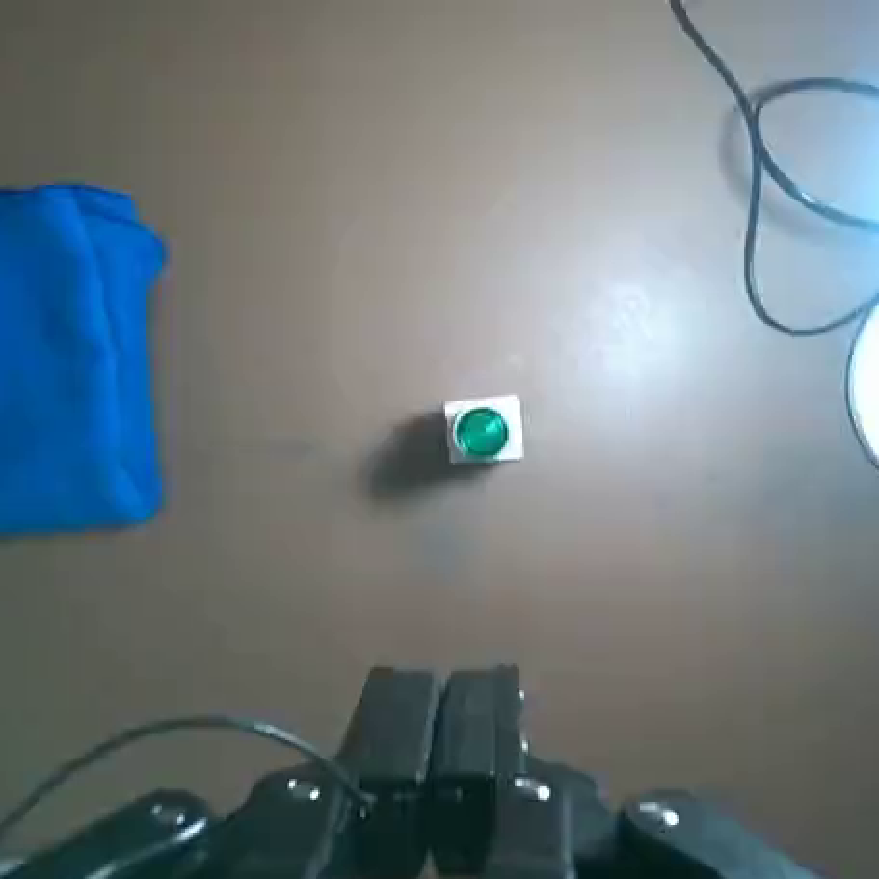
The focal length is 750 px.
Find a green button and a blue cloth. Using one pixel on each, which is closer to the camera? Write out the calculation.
Green button: pixel (479, 428), depth ≈ 33.1 cm
Blue cloth: pixel (8, 293), depth ≈ 37.6 cm
Compare the depths: 33.1 < 37.6
Closer: green button
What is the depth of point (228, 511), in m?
0.416
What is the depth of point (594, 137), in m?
0.394
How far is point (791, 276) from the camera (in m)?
0.402
